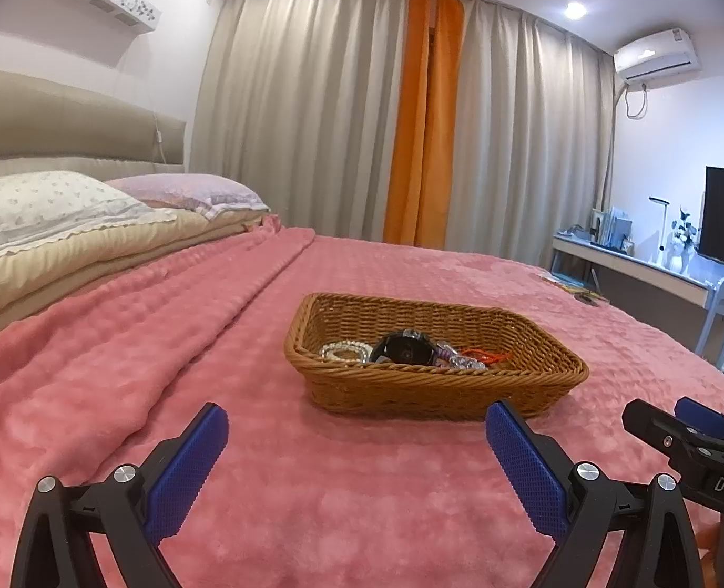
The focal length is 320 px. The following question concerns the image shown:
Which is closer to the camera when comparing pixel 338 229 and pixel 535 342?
pixel 535 342

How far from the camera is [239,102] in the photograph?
180.8 cm

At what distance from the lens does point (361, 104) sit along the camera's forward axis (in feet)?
6.025

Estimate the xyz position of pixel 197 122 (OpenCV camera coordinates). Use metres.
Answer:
(-1.138, -1.222, 1.826)

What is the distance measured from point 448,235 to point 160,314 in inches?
78.28

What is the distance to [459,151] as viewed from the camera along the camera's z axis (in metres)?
1.977

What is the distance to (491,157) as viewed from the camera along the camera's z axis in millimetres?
1972

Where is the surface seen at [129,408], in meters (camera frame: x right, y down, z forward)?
(-0.178, 0.084, 0.189)

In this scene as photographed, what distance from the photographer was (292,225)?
2.030 metres

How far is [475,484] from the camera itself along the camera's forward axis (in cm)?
19.0

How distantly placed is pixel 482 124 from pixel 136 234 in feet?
7.033

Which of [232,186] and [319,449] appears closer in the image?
[319,449]

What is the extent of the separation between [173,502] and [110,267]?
1.666ft

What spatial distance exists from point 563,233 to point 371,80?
5.542 ft

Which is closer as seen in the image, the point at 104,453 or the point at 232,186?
the point at 104,453

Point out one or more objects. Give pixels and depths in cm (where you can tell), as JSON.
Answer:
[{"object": "pale bead bracelet", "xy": [342, 351]}, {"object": "desk", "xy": [636, 269]}, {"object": "black watch", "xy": [405, 347], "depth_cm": 29.9}, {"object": "pink blanket", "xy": [305, 518], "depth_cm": 15.3}, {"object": "orange-red cord", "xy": [484, 357]}, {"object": "brown wicker basket", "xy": [463, 325], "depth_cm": 40.5}]

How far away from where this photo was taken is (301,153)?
1.916m

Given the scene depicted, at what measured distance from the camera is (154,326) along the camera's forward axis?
340mm
